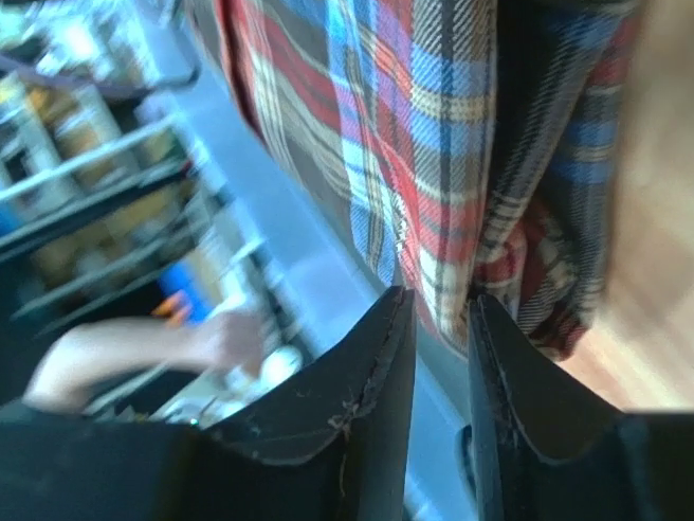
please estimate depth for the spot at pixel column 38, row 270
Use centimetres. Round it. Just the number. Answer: 465
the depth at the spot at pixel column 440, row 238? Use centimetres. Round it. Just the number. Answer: 16
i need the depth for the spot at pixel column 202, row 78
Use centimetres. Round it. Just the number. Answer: 68
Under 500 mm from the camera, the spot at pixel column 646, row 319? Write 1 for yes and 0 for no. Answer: 1
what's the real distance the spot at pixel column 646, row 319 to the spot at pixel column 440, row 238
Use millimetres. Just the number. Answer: 90
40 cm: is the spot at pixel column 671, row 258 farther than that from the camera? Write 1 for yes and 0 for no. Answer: 0
